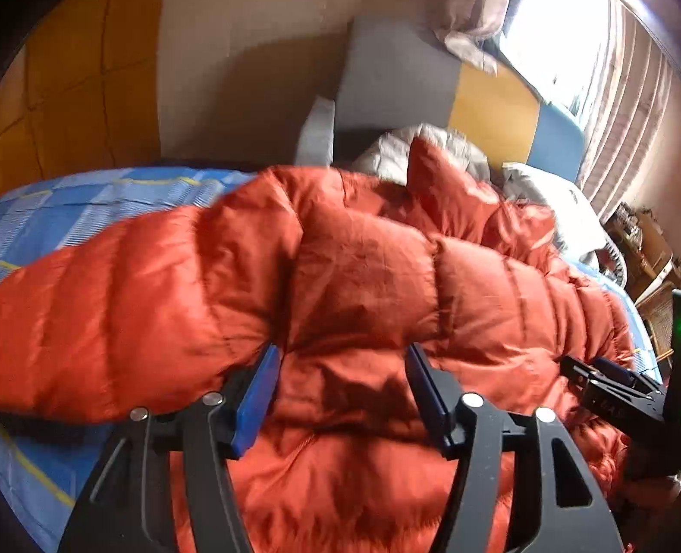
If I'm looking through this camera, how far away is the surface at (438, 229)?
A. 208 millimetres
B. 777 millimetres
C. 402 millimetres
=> A.
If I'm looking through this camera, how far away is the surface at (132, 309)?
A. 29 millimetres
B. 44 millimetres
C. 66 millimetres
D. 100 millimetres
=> D.
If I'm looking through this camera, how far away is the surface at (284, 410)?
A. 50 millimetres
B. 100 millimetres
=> B.
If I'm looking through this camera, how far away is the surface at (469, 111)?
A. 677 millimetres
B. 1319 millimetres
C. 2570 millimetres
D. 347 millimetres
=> A.
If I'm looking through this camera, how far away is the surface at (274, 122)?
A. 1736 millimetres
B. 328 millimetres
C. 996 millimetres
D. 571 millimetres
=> C.
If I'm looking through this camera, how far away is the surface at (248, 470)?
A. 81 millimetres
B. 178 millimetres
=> A.
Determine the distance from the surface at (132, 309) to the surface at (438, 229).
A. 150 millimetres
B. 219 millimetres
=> B.
